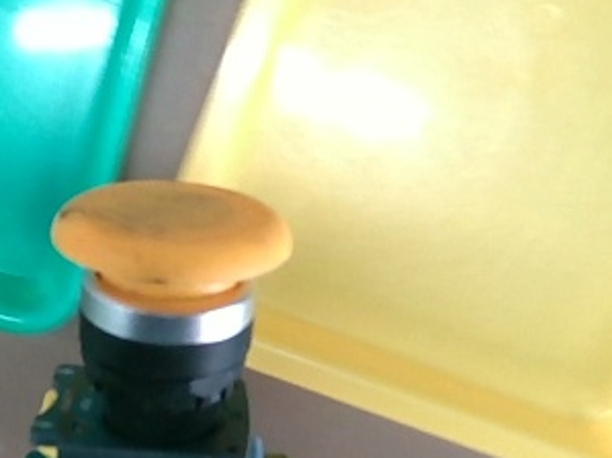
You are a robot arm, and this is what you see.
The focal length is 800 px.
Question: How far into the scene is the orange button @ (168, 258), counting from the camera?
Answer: Roughly 0.124 meters.

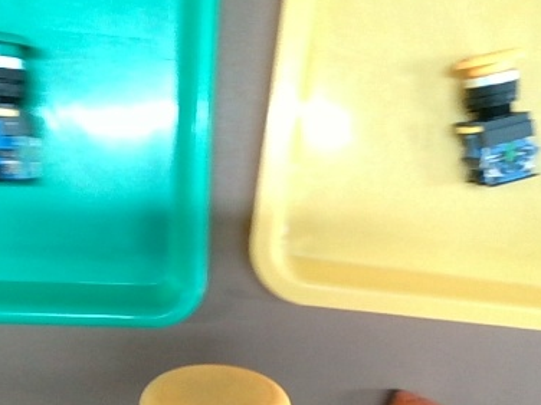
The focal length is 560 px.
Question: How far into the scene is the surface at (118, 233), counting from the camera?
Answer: Roughly 0.339 meters.

